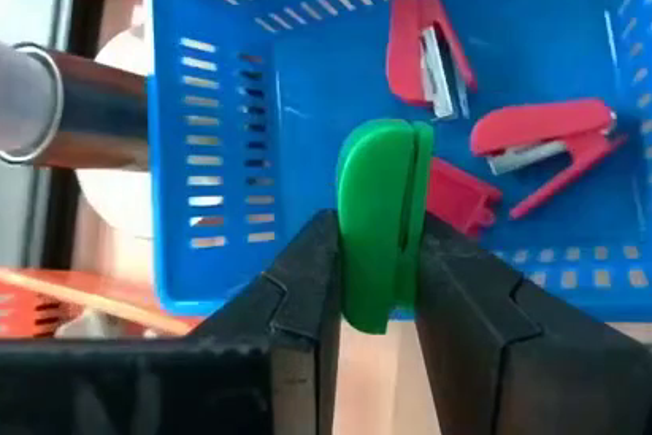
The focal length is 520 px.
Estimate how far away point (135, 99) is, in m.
0.18
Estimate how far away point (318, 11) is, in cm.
19.1
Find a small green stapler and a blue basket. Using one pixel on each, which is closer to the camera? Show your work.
Small green stapler: pixel (383, 207), depth: about 8.9 cm
Blue basket: pixel (643, 270), depth: about 11.7 cm
Depths: 8.9 < 11.7
Closer to the camera: small green stapler
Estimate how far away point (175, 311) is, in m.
0.15
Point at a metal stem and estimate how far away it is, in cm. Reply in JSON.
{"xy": [91, 111], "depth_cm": 16.8}
